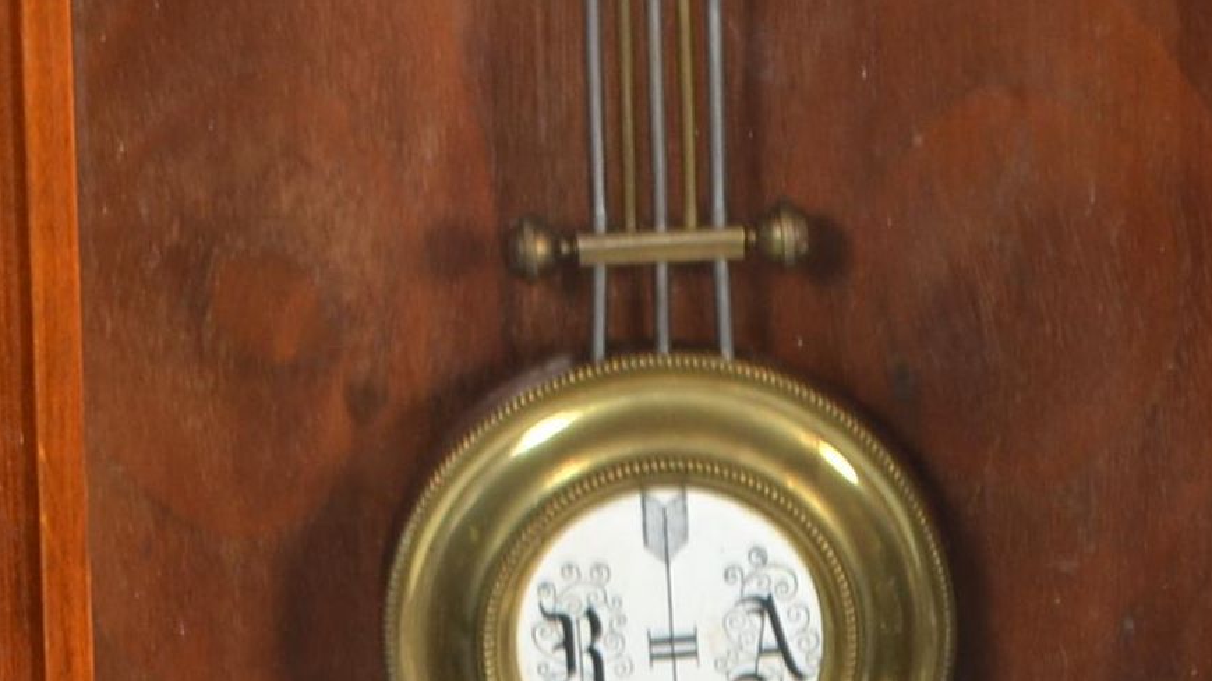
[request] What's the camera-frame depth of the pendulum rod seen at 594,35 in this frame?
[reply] About 101 centimetres
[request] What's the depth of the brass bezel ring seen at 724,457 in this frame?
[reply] About 102 centimetres
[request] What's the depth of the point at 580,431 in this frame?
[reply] About 102 centimetres
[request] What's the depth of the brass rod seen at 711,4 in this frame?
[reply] About 101 centimetres
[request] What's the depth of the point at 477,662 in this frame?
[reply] About 103 centimetres
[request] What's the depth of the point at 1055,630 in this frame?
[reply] About 104 centimetres
